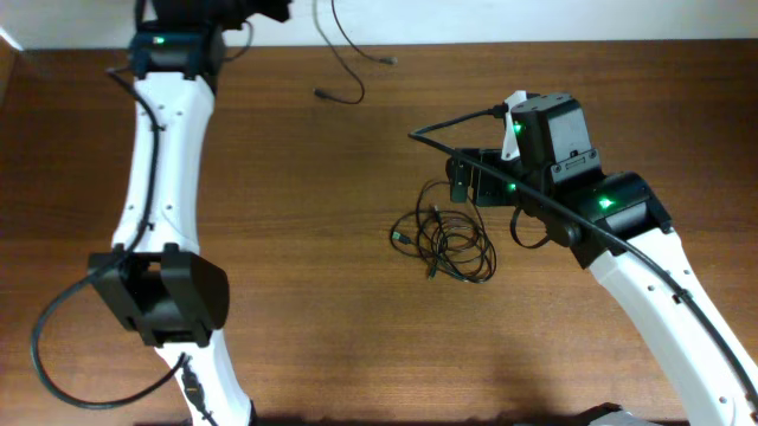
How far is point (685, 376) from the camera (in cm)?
42.3
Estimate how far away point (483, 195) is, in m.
0.628
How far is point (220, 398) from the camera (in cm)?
61.9
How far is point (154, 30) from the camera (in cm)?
53.7
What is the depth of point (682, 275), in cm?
43.8
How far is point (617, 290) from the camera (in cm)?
46.6
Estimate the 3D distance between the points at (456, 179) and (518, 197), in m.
0.079
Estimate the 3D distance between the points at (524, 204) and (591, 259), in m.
0.123
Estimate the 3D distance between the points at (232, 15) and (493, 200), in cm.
36.5
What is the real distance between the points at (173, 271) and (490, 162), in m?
0.359
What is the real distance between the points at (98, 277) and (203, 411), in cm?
24.1
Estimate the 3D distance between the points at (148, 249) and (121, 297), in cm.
5.6
